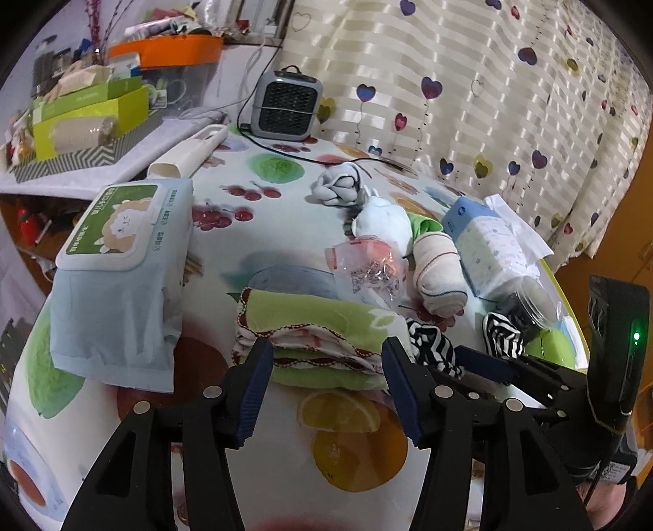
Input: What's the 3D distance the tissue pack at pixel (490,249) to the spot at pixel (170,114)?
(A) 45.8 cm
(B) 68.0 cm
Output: B
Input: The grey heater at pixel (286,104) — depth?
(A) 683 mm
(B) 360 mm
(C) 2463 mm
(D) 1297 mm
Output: B
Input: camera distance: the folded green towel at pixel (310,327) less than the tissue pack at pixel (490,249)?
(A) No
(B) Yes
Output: B
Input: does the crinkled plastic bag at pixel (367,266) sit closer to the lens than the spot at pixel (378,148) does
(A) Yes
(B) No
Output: A
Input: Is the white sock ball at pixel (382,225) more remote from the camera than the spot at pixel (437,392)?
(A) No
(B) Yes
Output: B
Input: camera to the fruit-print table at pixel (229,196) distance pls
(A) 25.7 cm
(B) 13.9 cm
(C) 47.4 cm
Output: A
